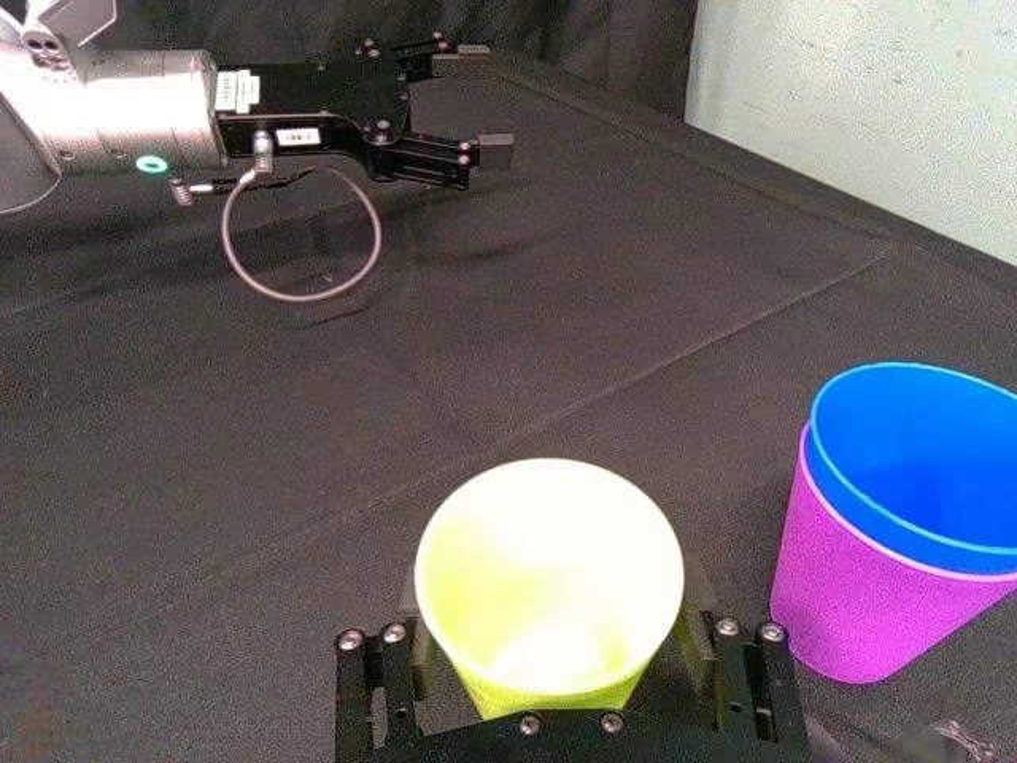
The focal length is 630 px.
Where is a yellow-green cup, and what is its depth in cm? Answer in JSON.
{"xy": [549, 576], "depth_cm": 18.2}
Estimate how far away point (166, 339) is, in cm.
36.1
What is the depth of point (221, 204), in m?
0.486
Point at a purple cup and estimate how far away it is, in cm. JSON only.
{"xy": [860, 608], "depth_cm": 16.9}
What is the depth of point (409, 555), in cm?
24.9
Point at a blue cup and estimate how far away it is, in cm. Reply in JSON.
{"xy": [912, 441], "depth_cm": 19.3}
